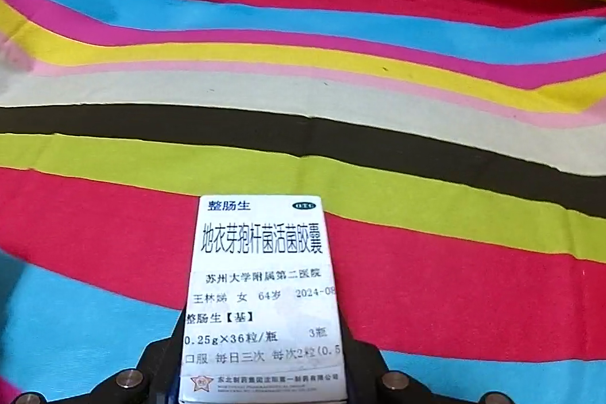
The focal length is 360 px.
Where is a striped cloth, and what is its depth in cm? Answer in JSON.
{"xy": [510, 147], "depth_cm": 21.7}
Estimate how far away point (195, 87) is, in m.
0.278
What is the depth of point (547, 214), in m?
0.174
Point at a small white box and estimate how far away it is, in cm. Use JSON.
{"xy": [261, 339], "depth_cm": 8.6}
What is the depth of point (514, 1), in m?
0.288
